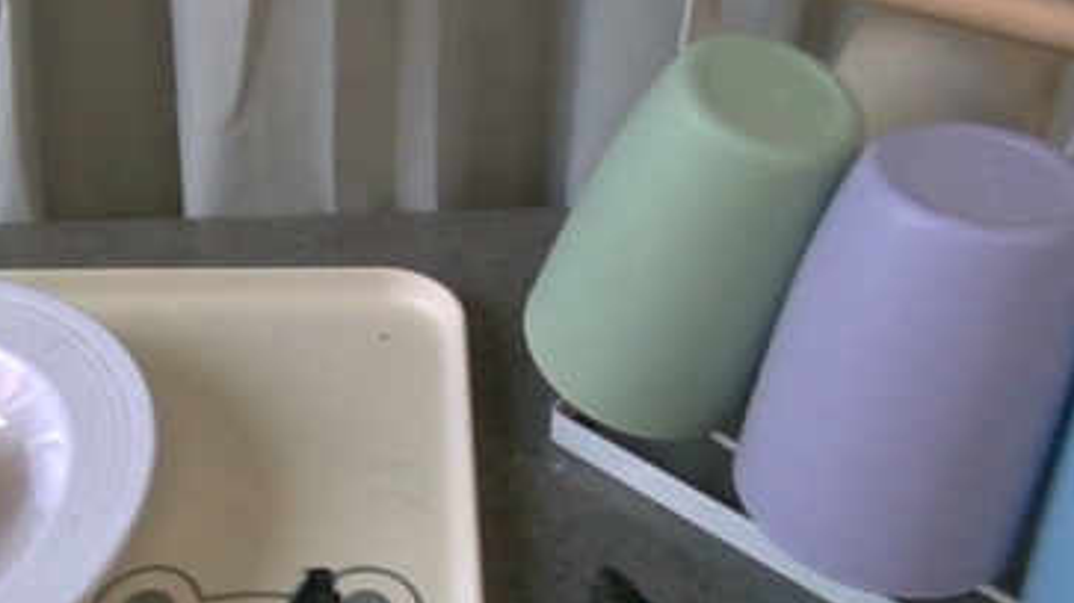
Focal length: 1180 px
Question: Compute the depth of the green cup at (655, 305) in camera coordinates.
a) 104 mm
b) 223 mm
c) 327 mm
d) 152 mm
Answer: c)

